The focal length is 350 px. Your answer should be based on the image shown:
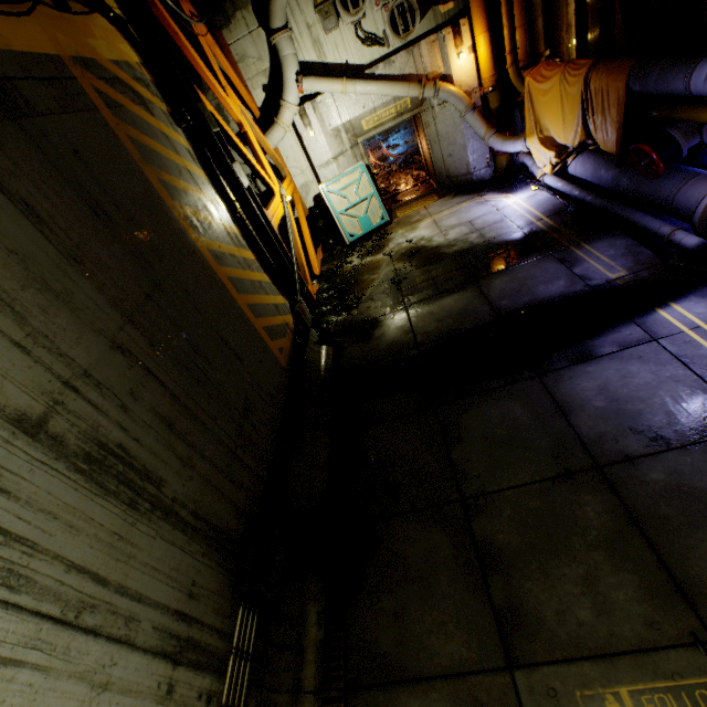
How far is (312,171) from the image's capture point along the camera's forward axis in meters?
11.5

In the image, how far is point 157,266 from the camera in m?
3.79

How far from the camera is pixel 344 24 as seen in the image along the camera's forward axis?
30.2 ft

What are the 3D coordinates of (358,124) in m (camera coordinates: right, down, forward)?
(0.15, -6.89, 10.62)

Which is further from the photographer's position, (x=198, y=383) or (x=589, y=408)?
(x=589, y=408)

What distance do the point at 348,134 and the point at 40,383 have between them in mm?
11176

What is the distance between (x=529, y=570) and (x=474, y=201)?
981 centimetres

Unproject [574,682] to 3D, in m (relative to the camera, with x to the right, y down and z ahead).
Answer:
(1.73, 2.56, 2.76)

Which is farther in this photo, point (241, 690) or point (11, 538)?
point (241, 690)

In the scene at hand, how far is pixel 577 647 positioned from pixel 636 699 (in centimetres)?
41

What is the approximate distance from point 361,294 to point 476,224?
3573 millimetres

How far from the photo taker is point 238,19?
9.23 meters

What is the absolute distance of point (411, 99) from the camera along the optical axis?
10.3m

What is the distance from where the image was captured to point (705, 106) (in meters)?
5.06

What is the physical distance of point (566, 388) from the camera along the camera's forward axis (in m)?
4.68

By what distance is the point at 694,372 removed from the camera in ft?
13.7

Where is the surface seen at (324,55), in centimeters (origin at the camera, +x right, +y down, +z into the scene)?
(-80, -818, 971)

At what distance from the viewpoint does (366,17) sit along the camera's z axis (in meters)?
9.27

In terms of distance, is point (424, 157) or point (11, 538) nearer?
point (11, 538)

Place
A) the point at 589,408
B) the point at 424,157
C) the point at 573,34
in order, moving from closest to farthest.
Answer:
the point at 589,408 → the point at 573,34 → the point at 424,157

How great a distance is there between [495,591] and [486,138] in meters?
10.8

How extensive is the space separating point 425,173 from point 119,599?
15.1m

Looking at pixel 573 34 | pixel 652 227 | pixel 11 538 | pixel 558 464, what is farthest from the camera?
pixel 573 34
